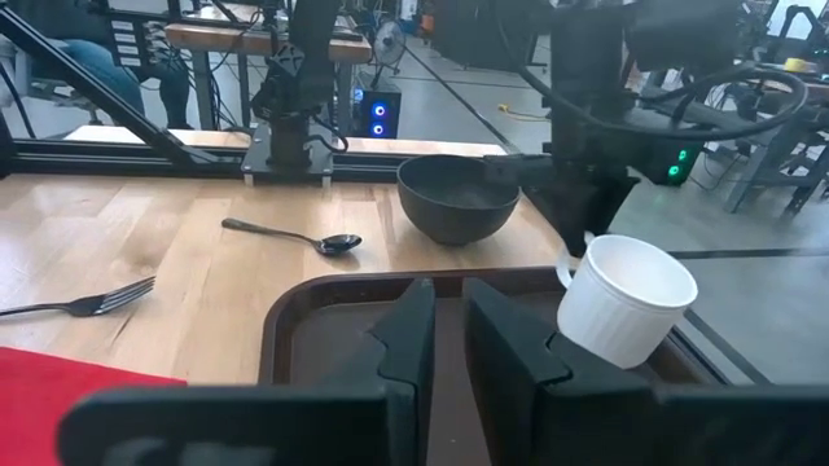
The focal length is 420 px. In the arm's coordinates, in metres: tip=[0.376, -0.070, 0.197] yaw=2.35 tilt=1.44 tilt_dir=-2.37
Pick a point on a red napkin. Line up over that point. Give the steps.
Red napkin: at (44, 381)
Going straight down, the gripper lands: below the picture
Offset right in the picture ≈ -0.245 m
Offset up in the picture ≈ 0.114 m
Picture right, in the arm's axes = (cos(yaw), sin(yaw)) = (cos(2.35), sin(2.35)) = (-0.703, 0.711)
Picture up, in the arm's axes = (-sin(yaw), cos(yaw)) = (-0.711, -0.703)
Move = offset right * picture right + offset up * picture up = -0.245 * (-0.703, 0.711) + 0.114 * (-0.711, -0.703) = (0.091, -0.254) m
Target = tip + move = (0.376, -0.070) + (0.091, -0.254) = (0.467, -0.324) m
Length of the move = sqrt(0.091^2 + (-0.254)^2) = 0.270 m
Lined up before the move (within 0.02 m)? 0.270 >= 0.02, so no
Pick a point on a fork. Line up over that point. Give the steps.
Fork: at (91, 306)
Going straight down, the gripper lands: below the picture
Offset right in the picture ≈ -0.268 m
Offset up in the picture ≈ 0.194 m
Picture right, in the arm's axes = (cos(yaw), sin(yaw)) = (cos(2.35), sin(2.35)) = (-0.703, 0.711)
Picture up, in the arm's axes = (-sin(yaw), cos(yaw)) = (-0.711, -0.703)
Move = offset right * picture right + offset up * picture up = -0.268 * (-0.703, 0.711) + 0.194 * (-0.711, -0.703) = (0.050, -0.327) m
Target = tip + move = (0.376, -0.070) + (0.050, -0.327) = (0.426, -0.397) m
Length of the move = sqrt(0.050^2 + (-0.327)^2) = 0.331 m
Lined up before the move (within 0.02 m)? 0.331 >= 0.02, so no
